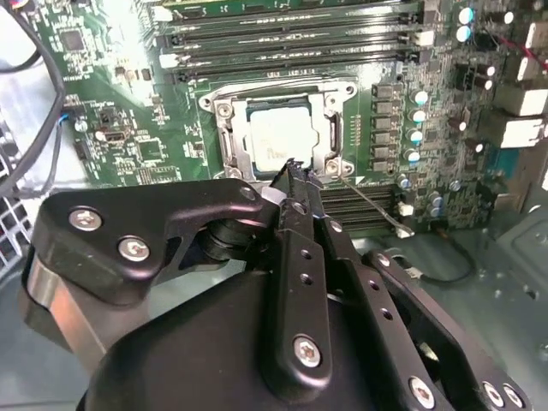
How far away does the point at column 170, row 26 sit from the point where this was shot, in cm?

Around 19.3 centimeters.

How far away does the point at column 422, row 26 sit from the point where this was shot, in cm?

Around 19.0 centimeters.

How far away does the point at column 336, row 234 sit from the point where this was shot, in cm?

Around 12.1 centimeters.

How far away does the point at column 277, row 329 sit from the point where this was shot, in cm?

Around 6.4 centimeters.

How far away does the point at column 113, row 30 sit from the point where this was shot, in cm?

Around 20.1 centimeters.

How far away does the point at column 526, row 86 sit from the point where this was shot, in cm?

Around 19.9 centimeters.

